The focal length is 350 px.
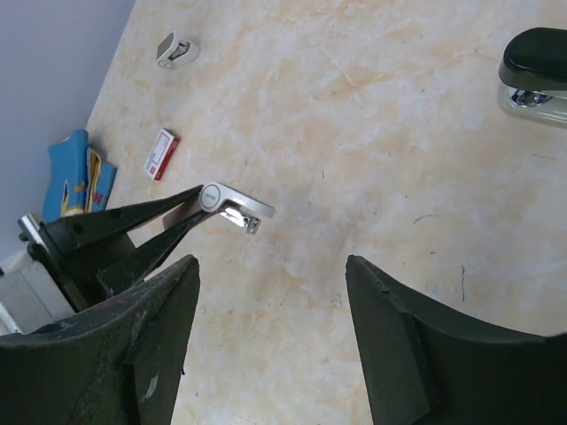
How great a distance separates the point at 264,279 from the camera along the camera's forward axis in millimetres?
352

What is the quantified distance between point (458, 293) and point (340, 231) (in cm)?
10.7

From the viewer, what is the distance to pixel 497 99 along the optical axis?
0.252 metres

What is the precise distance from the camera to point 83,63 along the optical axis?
2.275ft

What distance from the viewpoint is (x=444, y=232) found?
0.258 m

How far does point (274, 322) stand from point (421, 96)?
24.3 cm

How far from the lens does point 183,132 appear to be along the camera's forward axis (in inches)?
19.11

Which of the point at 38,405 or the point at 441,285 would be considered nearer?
the point at 38,405

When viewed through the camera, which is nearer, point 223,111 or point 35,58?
point 223,111

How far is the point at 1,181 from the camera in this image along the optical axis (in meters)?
0.689

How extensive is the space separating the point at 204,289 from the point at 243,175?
0.455 feet

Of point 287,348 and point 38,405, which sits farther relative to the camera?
point 287,348

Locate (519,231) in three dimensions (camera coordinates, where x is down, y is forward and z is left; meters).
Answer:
(0.011, 0.230, -0.158)

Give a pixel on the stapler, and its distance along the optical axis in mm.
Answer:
(534, 76), 194 mm

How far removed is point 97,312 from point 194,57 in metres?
0.494

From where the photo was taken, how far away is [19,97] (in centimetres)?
65.0

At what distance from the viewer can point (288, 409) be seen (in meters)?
0.309

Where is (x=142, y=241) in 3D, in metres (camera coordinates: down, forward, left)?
(0.038, 0.503, 0.205)
